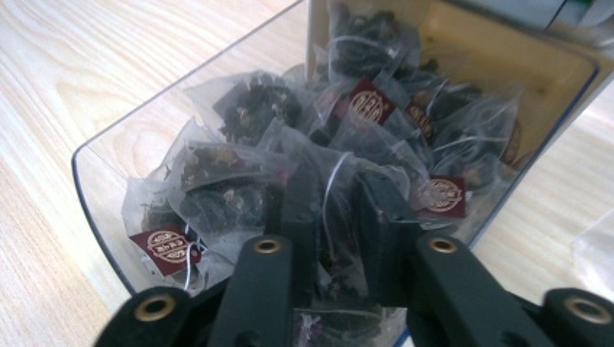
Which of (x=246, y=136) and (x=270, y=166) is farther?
(x=246, y=136)

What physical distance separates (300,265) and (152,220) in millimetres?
72

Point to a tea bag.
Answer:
(329,169)

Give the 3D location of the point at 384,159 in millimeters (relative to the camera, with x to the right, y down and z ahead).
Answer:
(32, -6, 126)

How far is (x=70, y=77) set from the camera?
23.4cm

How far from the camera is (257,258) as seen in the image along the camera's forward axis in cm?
6.5

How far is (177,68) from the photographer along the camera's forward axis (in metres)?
0.248

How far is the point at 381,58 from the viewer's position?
0.470 ft

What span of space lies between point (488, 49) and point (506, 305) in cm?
12.2

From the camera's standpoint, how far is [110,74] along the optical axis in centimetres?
23.9

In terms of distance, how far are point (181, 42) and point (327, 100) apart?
20.1 centimetres

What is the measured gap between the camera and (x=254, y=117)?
0.456ft

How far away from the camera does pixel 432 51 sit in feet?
0.495

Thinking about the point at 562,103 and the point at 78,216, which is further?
the point at 78,216

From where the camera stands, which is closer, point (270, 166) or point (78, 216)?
point (270, 166)

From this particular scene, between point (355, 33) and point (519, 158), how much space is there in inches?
3.54

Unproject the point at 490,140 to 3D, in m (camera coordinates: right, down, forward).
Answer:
(0.076, -0.014, 0.129)

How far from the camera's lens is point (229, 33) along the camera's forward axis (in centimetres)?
28.2
